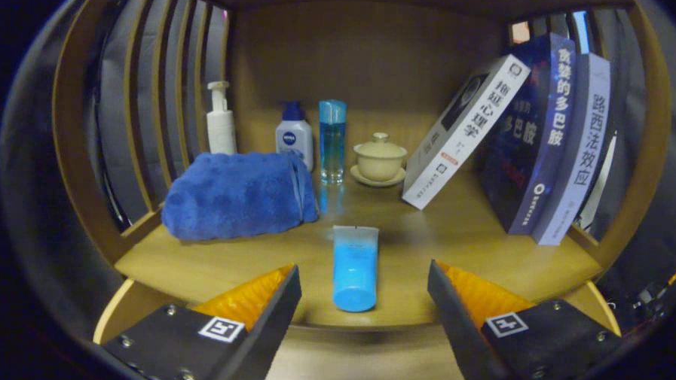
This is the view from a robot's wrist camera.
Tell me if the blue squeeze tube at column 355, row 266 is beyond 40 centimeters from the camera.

No.

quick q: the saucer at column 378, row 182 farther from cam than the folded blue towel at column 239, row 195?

Yes.

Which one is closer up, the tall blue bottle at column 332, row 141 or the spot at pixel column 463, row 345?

The spot at pixel column 463, row 345.

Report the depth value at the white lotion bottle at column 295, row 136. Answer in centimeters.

38.5 centimeters.

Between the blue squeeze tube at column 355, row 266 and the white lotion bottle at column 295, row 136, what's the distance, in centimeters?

28.0 centimeters.

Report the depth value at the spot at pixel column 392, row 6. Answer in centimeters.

31.0 centimeters.

